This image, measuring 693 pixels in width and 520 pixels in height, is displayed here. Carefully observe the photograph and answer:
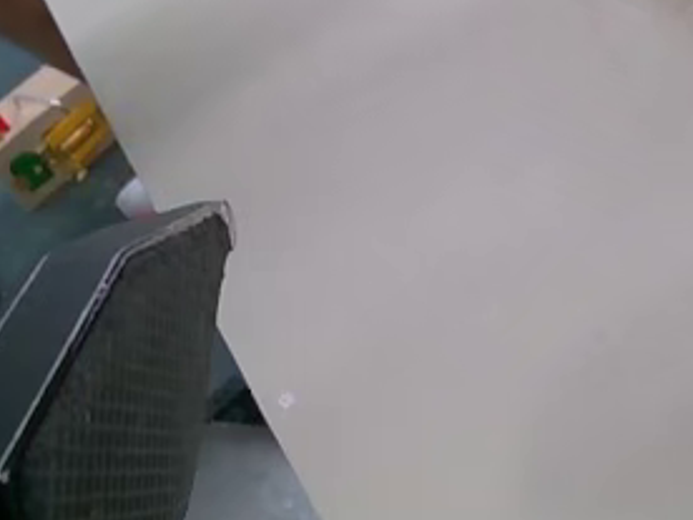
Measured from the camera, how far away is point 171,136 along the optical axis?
407 mm

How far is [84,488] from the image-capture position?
0.07 meters

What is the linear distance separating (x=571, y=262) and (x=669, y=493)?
0.08 metres

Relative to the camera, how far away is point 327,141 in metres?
0.36

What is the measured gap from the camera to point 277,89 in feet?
1.30

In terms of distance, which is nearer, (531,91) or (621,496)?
(621,496)

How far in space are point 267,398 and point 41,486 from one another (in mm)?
244

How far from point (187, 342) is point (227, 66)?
0.34 m

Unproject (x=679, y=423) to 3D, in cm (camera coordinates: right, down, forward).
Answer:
(8.4, 4.1, 24.2)

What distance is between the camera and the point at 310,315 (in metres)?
0.32

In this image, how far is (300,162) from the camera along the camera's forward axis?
365mm

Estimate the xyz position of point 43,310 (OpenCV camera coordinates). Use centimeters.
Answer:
(-2.1, 0.3, 7.5)

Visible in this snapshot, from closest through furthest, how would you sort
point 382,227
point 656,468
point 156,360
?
1. point 156,360
2. point 656,468
3. point 382,227

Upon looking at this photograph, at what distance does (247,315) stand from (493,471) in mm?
109

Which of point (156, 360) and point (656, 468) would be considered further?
point (656, 468)

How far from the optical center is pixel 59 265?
0.08 meters

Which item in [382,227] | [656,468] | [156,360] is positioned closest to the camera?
[156,360]

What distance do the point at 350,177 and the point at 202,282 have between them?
0.25 meters

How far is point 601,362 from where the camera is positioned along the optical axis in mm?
262

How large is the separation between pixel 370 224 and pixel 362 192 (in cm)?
1.6

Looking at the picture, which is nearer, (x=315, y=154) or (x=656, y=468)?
(x=656, y=468)

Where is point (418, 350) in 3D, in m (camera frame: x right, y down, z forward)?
(0.022, 0.026, 0.293)

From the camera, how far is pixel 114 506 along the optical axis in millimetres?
76
